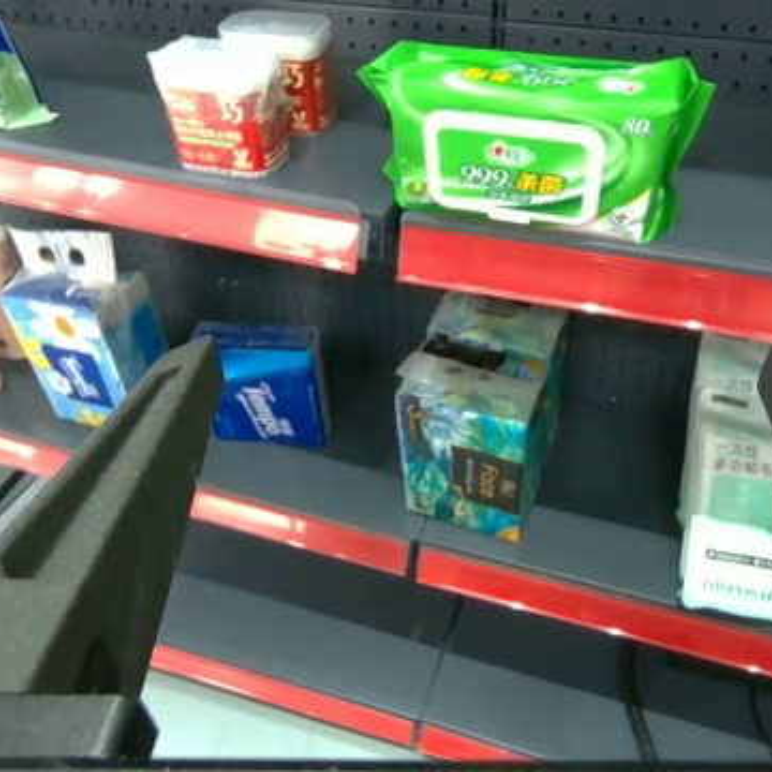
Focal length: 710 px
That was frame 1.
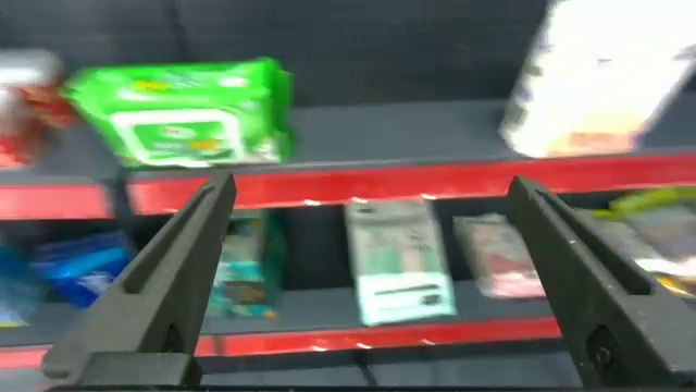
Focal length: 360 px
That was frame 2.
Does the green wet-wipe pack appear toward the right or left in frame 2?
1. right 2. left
2
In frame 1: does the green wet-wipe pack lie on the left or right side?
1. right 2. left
1
